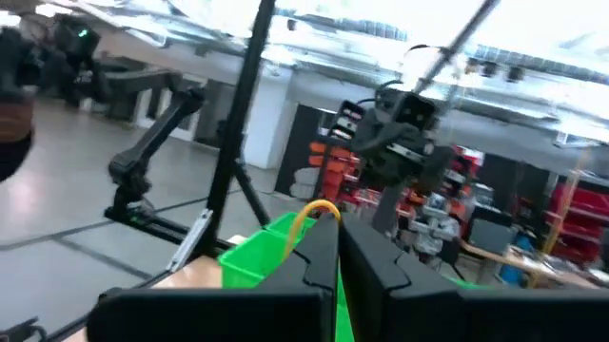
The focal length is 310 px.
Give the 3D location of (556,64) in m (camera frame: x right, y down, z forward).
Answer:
(2.808, -1.216, 3.386)

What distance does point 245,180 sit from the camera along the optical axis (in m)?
0.688

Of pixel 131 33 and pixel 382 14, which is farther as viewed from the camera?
pixel 131 33

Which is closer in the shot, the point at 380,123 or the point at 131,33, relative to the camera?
the point at 380,123

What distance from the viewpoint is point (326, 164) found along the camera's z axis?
2.604m

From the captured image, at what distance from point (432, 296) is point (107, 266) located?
236.7cm

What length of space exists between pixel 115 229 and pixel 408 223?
2.283 metres

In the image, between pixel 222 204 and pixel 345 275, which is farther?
pixel 222 204

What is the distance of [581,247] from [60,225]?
505.7 cm

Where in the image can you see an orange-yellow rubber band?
(319, 211)

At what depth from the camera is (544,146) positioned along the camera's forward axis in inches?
164.22

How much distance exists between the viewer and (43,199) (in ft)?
8.441

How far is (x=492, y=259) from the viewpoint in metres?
1.949

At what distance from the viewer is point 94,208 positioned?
106.93 inches

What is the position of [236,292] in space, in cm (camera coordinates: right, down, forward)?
(-0.8, 1.4, 3.5)

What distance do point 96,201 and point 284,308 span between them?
3462mm

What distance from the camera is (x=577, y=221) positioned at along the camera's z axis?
3.506 metres

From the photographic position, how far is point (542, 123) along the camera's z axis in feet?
13.746
